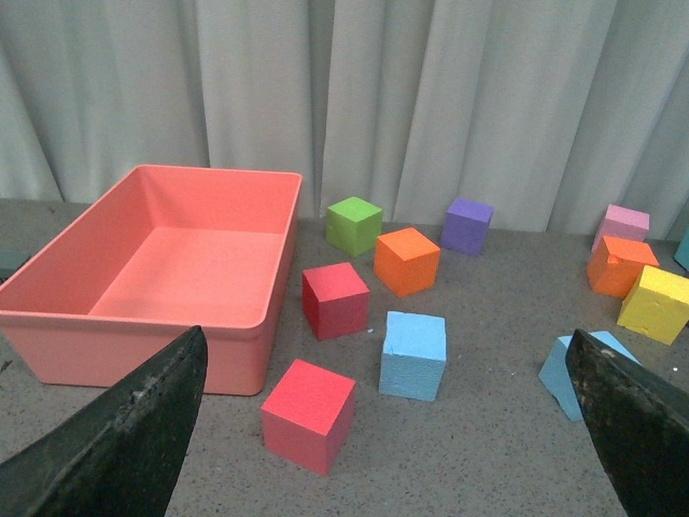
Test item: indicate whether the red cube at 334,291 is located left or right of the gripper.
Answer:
left
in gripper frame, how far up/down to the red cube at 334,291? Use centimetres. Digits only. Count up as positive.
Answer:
-19.3
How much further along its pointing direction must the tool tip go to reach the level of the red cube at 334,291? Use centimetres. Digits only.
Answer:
31.9
